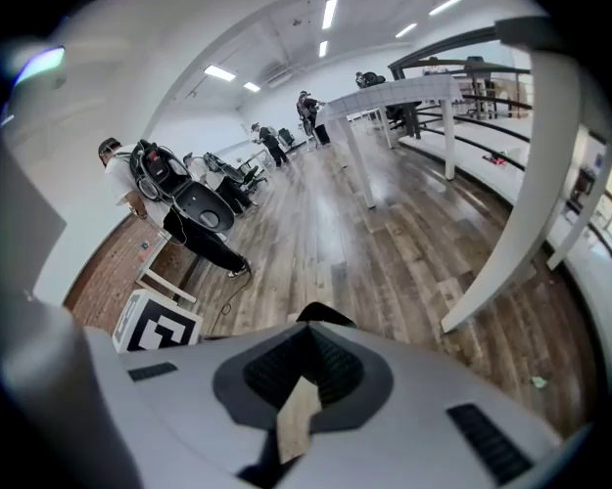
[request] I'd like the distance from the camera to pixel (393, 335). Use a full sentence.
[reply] The distance between the lens and pixel (393, 335) is 48.7cm.
